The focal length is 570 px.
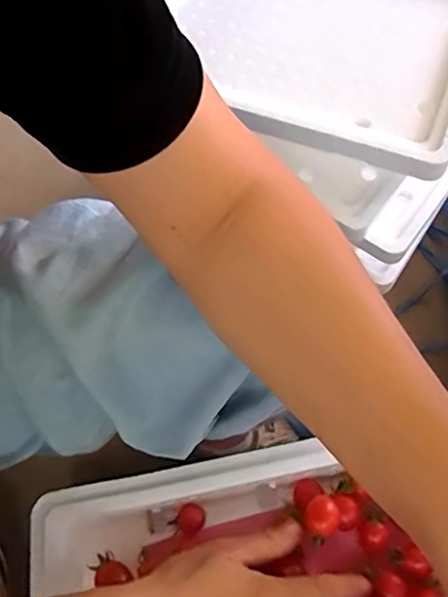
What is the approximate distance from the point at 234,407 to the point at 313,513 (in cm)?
9.6

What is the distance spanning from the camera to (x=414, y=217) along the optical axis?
58.5 centimetres

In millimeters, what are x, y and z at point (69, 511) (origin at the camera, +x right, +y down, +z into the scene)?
(-111, 154, 430)

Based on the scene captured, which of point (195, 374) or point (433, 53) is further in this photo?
point (433, 53)

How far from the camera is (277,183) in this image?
0.281 m

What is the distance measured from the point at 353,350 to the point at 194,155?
11.4 cm

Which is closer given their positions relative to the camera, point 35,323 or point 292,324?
point 292,324

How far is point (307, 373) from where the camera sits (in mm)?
264

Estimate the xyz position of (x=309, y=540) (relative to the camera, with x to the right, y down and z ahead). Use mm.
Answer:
(66, 185, 446)

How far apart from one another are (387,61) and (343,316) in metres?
0.392

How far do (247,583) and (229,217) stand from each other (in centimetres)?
25.8

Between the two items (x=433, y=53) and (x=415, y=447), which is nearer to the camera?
(x=415, y=447)

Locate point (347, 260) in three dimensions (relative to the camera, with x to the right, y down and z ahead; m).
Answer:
(0.061, -0.019, 0.275)

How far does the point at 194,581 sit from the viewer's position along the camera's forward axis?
379 mm

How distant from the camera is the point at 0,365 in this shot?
1.335 feet

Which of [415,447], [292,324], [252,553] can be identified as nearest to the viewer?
[415,447]

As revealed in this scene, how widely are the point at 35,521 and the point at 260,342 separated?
0.839 feet

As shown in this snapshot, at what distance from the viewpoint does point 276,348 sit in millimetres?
272

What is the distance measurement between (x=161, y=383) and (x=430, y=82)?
1.263 feet

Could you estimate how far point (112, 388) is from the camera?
38.0cm

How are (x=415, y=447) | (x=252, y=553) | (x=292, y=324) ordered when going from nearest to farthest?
(x=415, y=447), (x=292, y=324), (x=252, y=553)

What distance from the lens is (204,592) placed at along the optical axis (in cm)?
37.4

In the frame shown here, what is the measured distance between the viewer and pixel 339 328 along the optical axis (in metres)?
0.258
